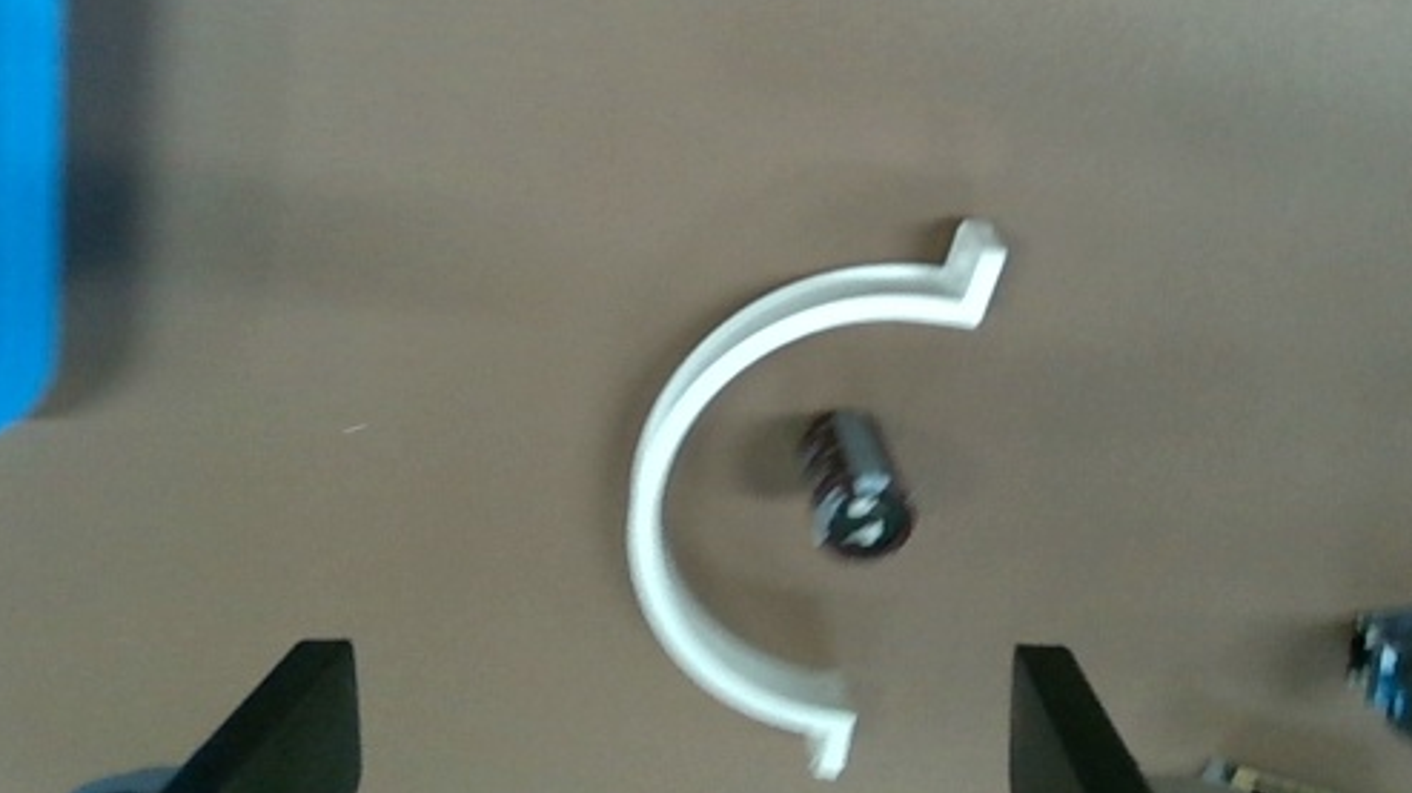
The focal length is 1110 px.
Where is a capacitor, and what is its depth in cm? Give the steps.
Pixel: (854, 482)
Endpoints: (812, 492), (896, 478)
Apparent size = √((896 - 812)² + (492 - 478)²) = 85 px
Physical size ≈ 2.5 cm
Depth = focal length × physical size / apparent size = 1110 × 2.5 / 85 = 32.6 cm
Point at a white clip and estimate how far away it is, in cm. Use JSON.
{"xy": [651, 508], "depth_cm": 34.4}
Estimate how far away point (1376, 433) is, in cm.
38.5
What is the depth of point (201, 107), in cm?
31.4
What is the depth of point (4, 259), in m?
0.295
